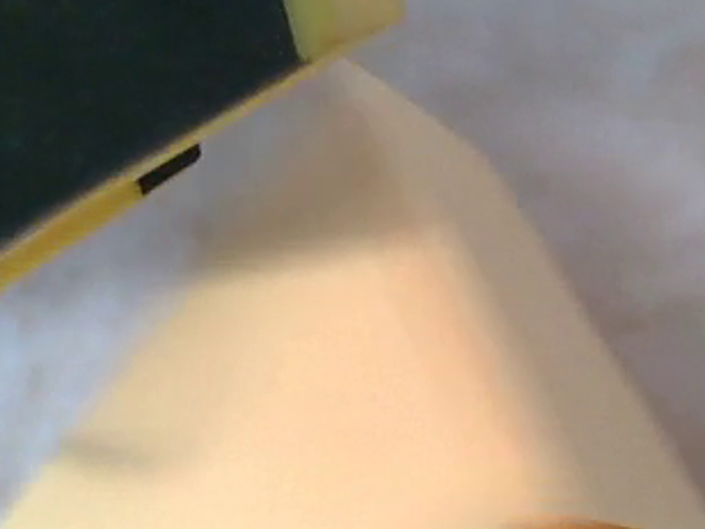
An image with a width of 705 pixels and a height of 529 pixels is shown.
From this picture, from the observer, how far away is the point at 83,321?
1.048 ft

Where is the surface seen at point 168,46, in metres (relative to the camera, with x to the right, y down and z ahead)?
(-0.015, -0.018, 0.080)

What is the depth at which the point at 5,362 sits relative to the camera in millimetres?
345

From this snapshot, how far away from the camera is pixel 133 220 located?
1.058 ft

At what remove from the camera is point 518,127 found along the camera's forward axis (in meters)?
0.22

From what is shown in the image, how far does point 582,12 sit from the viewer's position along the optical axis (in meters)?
0.22

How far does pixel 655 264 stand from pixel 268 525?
0.294 ft

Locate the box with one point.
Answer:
[339, 493]

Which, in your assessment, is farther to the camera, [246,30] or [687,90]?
[687,90]

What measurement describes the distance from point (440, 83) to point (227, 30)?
0.547ft

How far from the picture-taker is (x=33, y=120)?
0.244 feet

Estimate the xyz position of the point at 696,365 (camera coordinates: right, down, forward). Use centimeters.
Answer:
(6.4, 1.8, 16.0)

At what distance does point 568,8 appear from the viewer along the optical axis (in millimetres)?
222

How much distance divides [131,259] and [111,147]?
24.2 centimetres

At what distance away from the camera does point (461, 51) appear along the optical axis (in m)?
0.24
